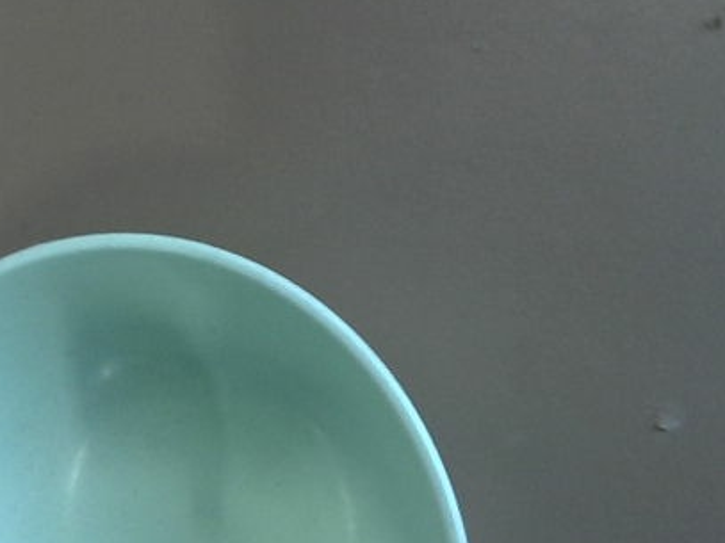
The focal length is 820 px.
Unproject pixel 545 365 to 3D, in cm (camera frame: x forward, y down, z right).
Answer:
(19.5, 2.2, 4.3)

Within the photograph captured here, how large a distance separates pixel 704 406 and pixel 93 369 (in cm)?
14.3

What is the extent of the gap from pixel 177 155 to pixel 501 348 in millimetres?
97

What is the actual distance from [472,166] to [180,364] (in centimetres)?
8.6

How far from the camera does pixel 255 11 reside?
0.213 m

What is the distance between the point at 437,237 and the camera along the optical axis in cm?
20.1

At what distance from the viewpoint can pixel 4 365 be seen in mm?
184

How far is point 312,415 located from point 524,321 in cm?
5.5

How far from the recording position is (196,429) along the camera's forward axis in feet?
0.680

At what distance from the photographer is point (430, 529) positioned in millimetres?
164

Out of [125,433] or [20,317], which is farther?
[125,433]

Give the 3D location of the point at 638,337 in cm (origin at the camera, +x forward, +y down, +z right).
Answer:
(19.2, 1.5, 6.3)

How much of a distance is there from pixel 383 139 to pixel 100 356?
0.087m

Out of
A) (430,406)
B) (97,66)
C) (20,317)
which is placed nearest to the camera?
(20,317)

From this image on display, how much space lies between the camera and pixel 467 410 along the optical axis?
19.8cm

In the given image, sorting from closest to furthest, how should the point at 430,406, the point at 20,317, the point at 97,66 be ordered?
the point at 20,317 → the point at 430,406 → the point at 97,66

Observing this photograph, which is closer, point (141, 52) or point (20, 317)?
point (20, 317)

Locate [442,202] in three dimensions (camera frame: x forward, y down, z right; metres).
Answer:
(0.201, -0.017, 0.020)

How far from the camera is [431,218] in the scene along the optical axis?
0.202 metres

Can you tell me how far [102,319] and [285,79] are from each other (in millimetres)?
76

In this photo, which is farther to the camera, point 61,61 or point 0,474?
point 61,61

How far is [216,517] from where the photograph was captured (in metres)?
0.205

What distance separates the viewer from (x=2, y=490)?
197 millimetres
